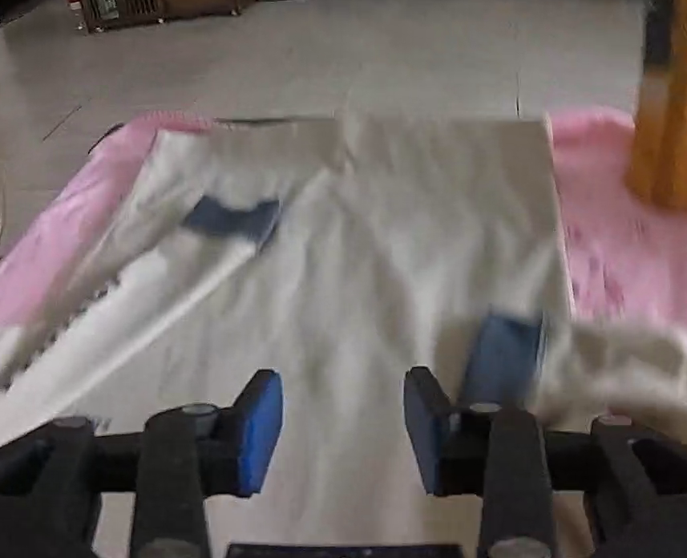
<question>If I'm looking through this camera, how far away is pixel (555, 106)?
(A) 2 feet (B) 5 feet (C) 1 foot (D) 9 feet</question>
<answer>(B)</answer>
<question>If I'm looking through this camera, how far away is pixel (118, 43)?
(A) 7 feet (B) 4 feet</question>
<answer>(A)</answer>
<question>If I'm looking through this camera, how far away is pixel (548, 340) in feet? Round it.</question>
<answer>1 foot</answer>
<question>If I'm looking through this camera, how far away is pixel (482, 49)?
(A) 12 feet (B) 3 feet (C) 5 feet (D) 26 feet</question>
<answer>(C)</answer>
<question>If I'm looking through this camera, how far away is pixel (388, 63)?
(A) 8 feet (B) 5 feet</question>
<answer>(B)</answer>
